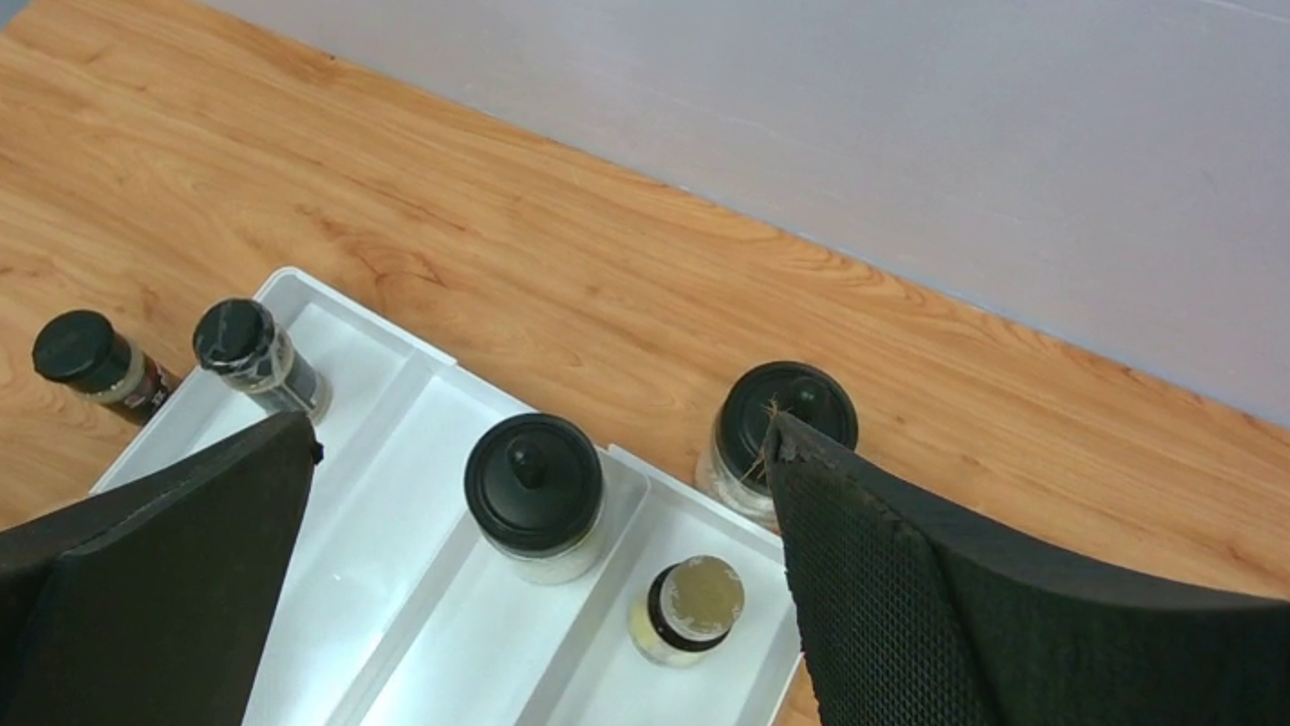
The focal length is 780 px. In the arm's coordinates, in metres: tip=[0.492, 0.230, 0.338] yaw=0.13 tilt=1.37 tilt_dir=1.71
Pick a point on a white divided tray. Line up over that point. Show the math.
White divided tray: at (443, 665)
Spot straight below the gripper: (567, 634)
Error right in the picture ≈ -0.067 m
Error up in the picture ≈ -0.013 m
Picture right, in the arm's axes = (cos(yaw), sin(yaw)) = (cos(0.13), sin(0.13)) = (0.992, 0.130)
Picture up, in the arm's axes = (-sin(yaw), cos(yaw)) = (-0.130, 0.992)
Move = error right * picture right + error up * picture up = -0.067 * (0.992, 0.130) + (-0.013) * (-0.130, 0.992) = (-0.065, -0.022) m
New position = tip + move = (0.492, 0.230) + (-0.065, -0.022) = (0.427, 0.208) m
Length of the move = sqrt((-0.065)^2 + (-0.022)^2) = 0.069 m
Already lined up (within 0.02 m)? 0.069 >= 0.02, so no
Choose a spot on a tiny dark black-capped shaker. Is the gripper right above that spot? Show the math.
Tiny dark black-capped shaker: at (87, 358)
Spot straight below the gripper: (567, 634)
Error right in the picture ≈ -0.242 m
Error up in the picture ≈ 0.119 m
Picture right, in the arm's axes = (cos(yaw), sin(yaw)) = (cos(0.13), sin(0.13)) = (0.992, 0.130)
Picture up, in the arm's axes = (-sin(yaw), cos(yaw)) = (-0.130, 0.992)
Move = error right * picture right + error up * picture up = -0.242 * (0.992, 0.130) + 0.119 * (-0.130, 0.992) = (-0.256, 0.087) m
New position = tip + move = (0.492, 0.230) + (-0.256, 0.087) = (0.236, 0.317) m
Length of the move = sqrt((-0.256)^2 + 0.087^2) = 0.270 m
Lined up (within 0.02 m)? 0.270 >= 0.02, so no
